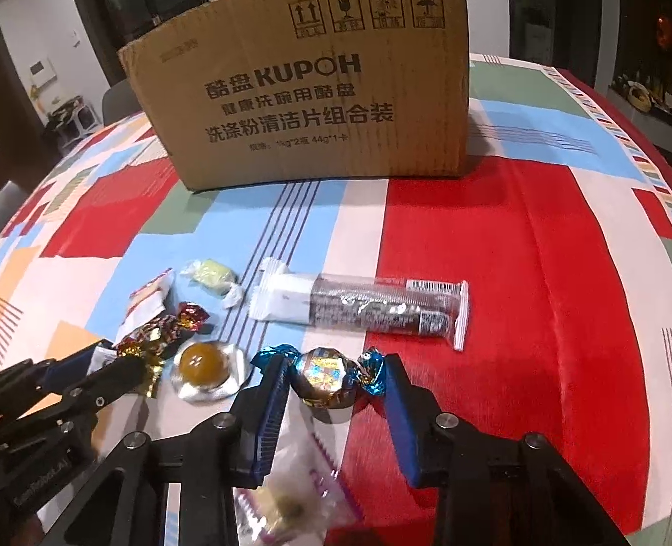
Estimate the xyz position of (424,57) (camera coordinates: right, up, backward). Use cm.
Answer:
(4.9, 11.9, -13.4)

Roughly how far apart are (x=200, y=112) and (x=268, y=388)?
192 millimetres

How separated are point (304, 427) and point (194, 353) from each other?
64 millimetres

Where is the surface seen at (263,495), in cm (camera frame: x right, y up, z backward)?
(-2.9, -8.8, -9.7)

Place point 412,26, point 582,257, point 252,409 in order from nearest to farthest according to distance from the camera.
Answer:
point 252,409 < point 412,26 < point 582,257

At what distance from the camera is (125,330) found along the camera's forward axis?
15.1 cm

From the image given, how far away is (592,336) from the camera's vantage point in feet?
0.382

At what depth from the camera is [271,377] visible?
0.322ft

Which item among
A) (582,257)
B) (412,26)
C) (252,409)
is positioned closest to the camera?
(252,409)

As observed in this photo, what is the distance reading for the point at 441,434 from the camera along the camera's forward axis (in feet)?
0.231

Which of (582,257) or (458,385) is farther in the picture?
(582,257)

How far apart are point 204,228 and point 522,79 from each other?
19.02 inches

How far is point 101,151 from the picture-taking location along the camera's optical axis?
1.664 feet

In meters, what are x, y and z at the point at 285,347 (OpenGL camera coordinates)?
(-0.023, -0.034, -0.135)

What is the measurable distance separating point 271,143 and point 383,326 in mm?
149

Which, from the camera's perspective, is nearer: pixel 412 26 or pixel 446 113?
pixel 412 26

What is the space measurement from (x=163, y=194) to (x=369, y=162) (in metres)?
0.212

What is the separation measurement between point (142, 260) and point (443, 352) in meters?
0.226

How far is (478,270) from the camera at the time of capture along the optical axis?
15.5 cm

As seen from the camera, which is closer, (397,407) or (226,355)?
(397,407)

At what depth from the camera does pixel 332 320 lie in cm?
14.3

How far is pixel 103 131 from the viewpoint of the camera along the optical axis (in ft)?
2.232

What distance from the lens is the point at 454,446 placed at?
0.212ft
